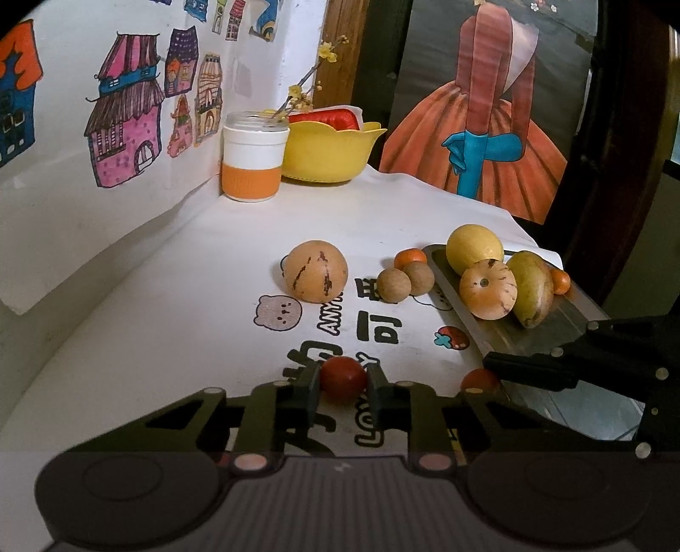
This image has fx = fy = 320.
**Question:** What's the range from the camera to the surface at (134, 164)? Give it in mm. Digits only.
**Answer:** 177

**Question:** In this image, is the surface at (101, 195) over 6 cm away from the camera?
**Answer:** yes

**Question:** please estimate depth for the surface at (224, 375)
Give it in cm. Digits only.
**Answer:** 15.8

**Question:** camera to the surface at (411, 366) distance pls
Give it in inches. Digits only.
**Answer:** 7.4

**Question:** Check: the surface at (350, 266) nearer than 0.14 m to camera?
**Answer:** no

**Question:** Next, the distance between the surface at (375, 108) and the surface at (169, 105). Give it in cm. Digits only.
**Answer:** 64.5

